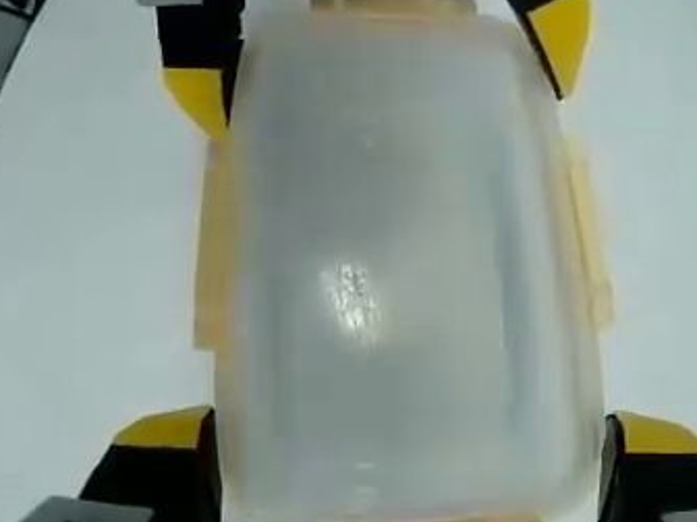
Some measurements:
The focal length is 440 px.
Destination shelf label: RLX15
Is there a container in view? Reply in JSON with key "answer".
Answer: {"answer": "yes"}
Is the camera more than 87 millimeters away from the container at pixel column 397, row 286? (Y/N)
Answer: Y.
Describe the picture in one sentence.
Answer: A translucent plastic container with yellowish side tabs sits on a white surface between black and yellow gripper fingers.
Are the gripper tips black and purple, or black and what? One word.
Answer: Yellow
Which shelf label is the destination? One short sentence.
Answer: The destination shelf label is RLX15.
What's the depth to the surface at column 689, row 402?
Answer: 166 millimeters.
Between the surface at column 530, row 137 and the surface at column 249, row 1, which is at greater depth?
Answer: The surface at column 249, row 1.
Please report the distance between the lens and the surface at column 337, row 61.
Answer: 154 millimeters.
